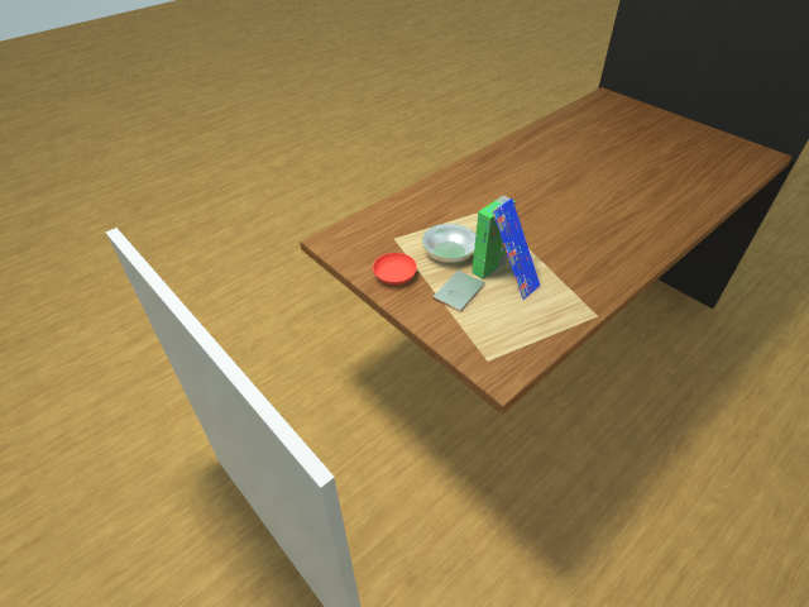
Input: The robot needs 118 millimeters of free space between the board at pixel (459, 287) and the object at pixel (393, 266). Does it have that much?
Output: No
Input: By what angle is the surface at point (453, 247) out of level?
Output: 2 deg
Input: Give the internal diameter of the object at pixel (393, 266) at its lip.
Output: 94 millimeters
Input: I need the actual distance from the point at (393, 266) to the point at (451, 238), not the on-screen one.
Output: 170 millimeters
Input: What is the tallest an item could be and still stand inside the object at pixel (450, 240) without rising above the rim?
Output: 32 millimeters
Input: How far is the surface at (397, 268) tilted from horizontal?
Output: 1 deg
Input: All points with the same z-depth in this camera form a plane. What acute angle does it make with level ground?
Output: 45 deg
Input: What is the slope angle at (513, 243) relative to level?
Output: 59 deg
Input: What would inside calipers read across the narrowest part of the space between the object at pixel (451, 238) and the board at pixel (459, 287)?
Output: 20 millimeters
